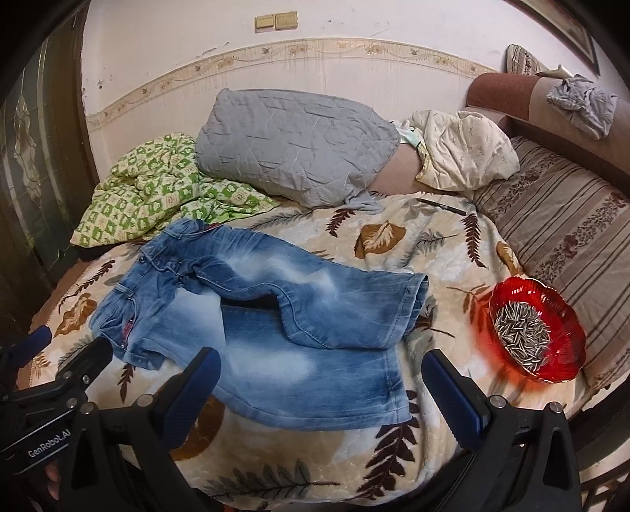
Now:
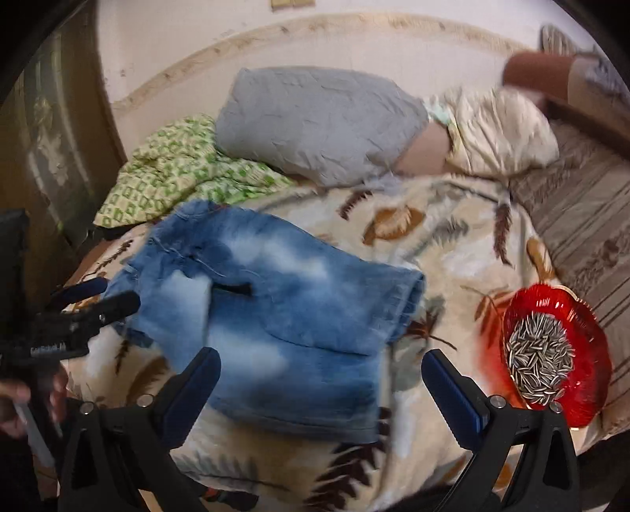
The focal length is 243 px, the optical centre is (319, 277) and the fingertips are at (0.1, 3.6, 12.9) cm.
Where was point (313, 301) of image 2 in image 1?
[326, 308]
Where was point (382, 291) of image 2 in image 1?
[390, 294]
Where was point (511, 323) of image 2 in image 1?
[494, 311]
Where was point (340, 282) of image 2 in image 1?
[346, 291]
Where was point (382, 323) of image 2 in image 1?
[398, 319]
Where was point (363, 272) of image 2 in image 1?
[368, 280]
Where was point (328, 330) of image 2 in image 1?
[348, 331]
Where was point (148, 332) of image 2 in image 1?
[162, 350]
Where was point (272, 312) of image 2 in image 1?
[294, 321]
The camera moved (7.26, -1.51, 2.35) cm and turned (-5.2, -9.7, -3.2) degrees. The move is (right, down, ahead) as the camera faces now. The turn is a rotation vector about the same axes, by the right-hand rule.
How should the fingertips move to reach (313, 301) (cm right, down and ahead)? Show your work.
In image 1: (326, 308)
Lens distortion: small
Corrected for the turn = (326, 308) rotated by (5.2, 9.7, 3.2) degrees = (366, 288)
Disparity in x = 366 − 313 = 53 px
Pixels from centre = 366 − 319 = 47 px
Depth = (focal length × move right − pixels from centre × move ahead) ÷ disparity = (243 × 7.26 − 47 × 2.35) ÷ 53 = (1764.18 − 110.45) ÷ 53 = 1653.73 ÷ 53 = 31.2 cm
Right of the camera = (x − centre x) × depth ÷ focal length = (313 − 319) × 31.2 ÷ 243 = -0.8 cm
Down from the camera = (y − centre y) × depth ÷ focal length = (301 − 277) × 31.2 ÷ 243 = 3.1 cm
Offset = (right, down, depth) − fingertips = (-0.8, 3.1, 31.2) − (0.1, 3.6, 12.9) = (-0.9, -0.5, 18.3) cm
Between the fingers? no
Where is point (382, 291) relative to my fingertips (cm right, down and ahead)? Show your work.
In image 1: (390, 294)
Lens distortion: small
Corrected for the turn = (390, 294) rotated by (5.2, 9.7, 3.2) degrees = (437, 278)
Disparity in x = 437 − 382 = 55 px
Pixels from centre = 437 − 319 = 118 px
Depth = (focal length × move right − pixels from centre × move ahead) ÷ disparity = (243 × 7.26 − 118 × 2.35) ÷ 55 = (1764.18 − 277.3) ÷ 55 = 1486.88 ÷ 55 = 27.0 cm
Right of the camera ≈ 7.2 cm
Down from the camera ≈ 1.5 cm
Offset = (right, down, depth) − fingertips = (7.2, 1.5, 27.0) − (0.1, 3.6, 12.9) = (7.1, -2.1, 14.1) cm
Between the fingers? no
